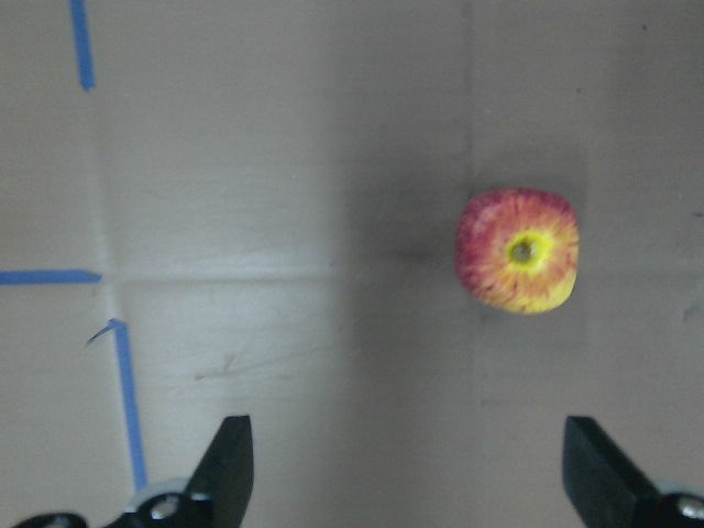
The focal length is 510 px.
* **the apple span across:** 6.4 centimeters
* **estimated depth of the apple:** 26.9 centimeters
